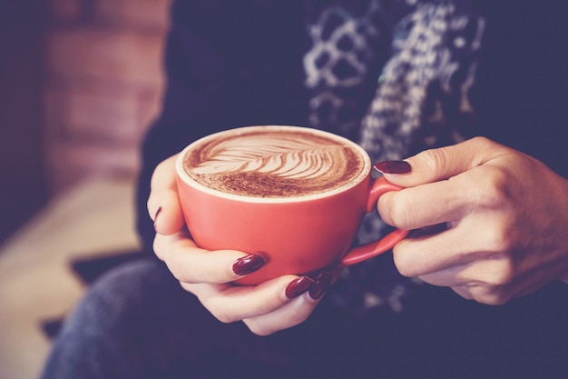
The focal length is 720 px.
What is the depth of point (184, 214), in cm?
40.2
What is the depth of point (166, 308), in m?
0.524
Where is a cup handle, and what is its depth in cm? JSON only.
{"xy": [384, 241], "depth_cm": 40.0}
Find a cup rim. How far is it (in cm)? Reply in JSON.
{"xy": [273, 199], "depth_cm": 36.2}
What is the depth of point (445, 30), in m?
0.500
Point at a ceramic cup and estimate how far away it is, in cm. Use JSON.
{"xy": [281, 198], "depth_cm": 36.3}
